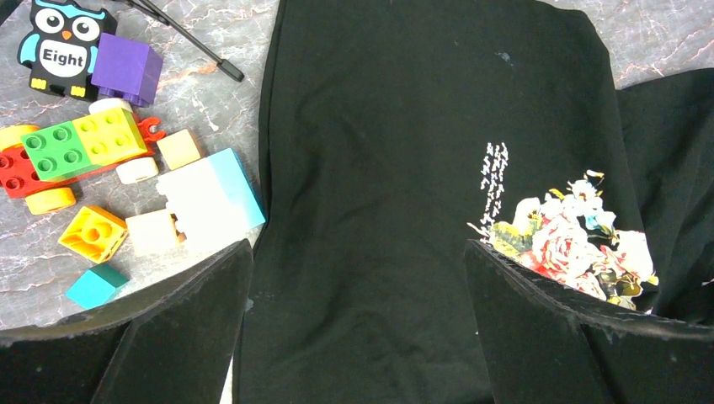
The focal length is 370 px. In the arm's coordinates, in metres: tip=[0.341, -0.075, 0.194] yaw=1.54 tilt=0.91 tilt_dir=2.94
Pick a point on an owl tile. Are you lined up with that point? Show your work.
Owl tile: pixel (63, 46)
Spot straight below the gripper: (319, 226)
Offset right in the picture ≈ -0.187 m
Offset up in the picture ≈ 0.136 m
Picture right, in the arm's axes = (cos(yaw), sin(yaw)) = (cos(1.54), sin(1.54)) = (0.031, 1.000)
Picture up, in the arm's axes = (-sin(yaw), cos(yaw)) = (-1.000, 0.031)
Move = offset right × picture right + offset up × picture up = -0.187 × (0.031, 1.000) + 0.136 × (-1.000, 0.031) = (-0.142, -0.183) m
Goal = tip + move = (0.341, -0.075) + (-0.142, -0.183) = (0.199, -0.258) m
Length of the move = √((-0.142)² + (-0.183)²) = 0.232 m
Lined up (within 0.02 m)? 0.232 ≥ 0.02, so no
